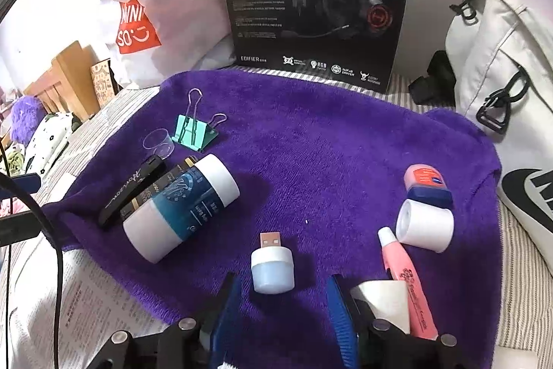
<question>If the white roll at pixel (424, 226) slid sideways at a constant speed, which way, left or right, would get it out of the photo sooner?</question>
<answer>right</answer>
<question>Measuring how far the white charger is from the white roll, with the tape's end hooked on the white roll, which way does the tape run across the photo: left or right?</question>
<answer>left</answer>
